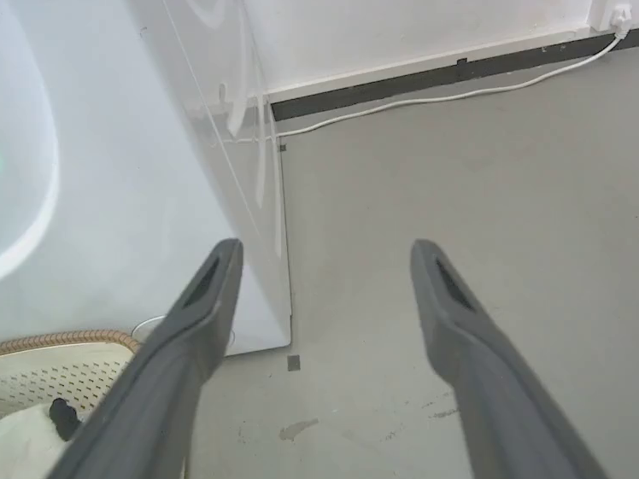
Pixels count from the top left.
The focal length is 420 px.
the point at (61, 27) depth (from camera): 8.5 in
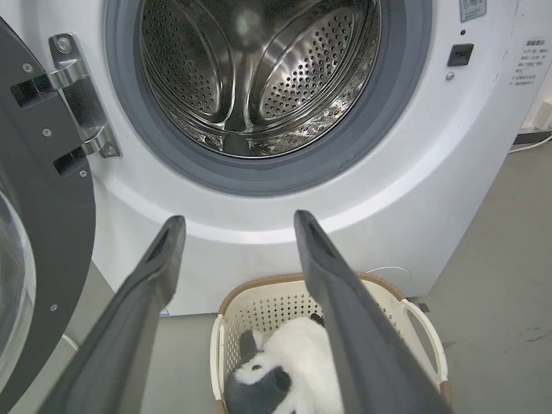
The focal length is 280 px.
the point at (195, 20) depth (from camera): 21.9 in
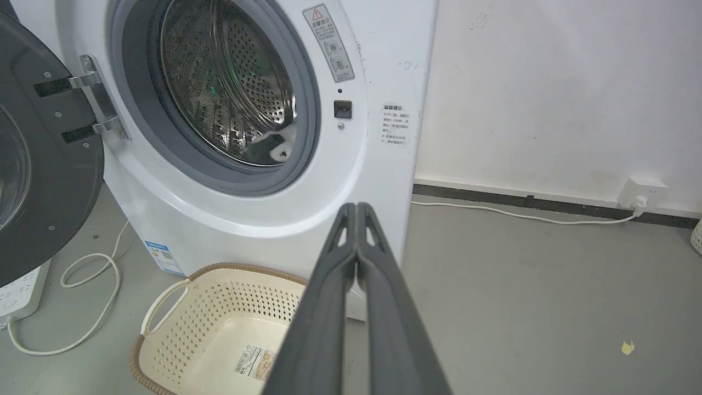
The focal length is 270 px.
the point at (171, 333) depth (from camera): 19.1 in
